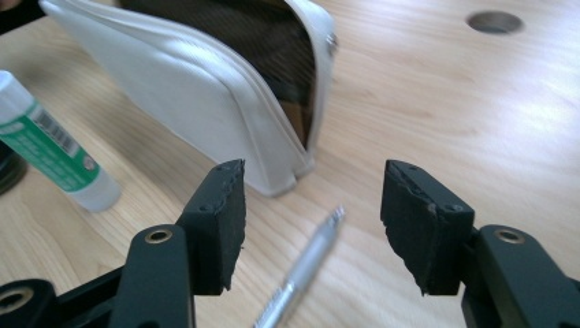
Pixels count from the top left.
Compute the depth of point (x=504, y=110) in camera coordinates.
Its depth is about 8.6 in.
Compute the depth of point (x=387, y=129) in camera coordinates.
Its depth is about 8.7 in.
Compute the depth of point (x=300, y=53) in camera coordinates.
Its depth is about 6.2 in.
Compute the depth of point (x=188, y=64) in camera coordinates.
Its depth is about 5.1 in.
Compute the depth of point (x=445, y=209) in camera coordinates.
Its depth is about 2.8 in.
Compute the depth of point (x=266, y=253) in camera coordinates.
Its depth is about 6.7 in.
